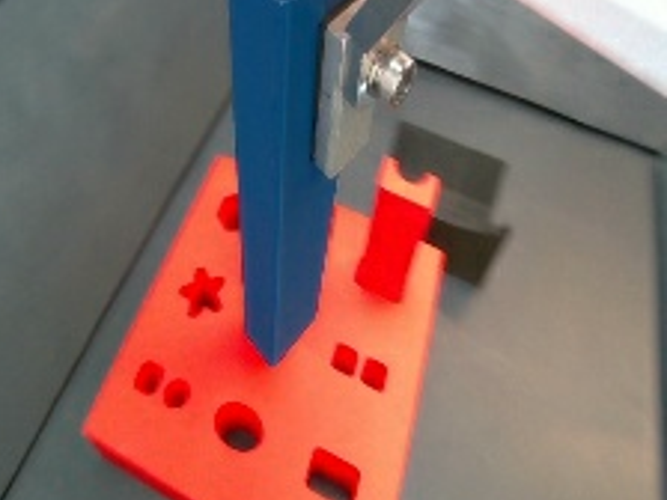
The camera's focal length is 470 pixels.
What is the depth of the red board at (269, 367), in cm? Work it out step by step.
Actual span ≈ 23.0 cm
Edges: (143, 307), (409, 433)
Apparent span = √((409 - 143)² + (433 - 307)²) = 294 px
Depth = focal length · actual span / apparent span = 470 · 23.0 / 294 = 36.8 cm
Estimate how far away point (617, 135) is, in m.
0.56
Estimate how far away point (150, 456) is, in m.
0.34
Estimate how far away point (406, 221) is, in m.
0.34
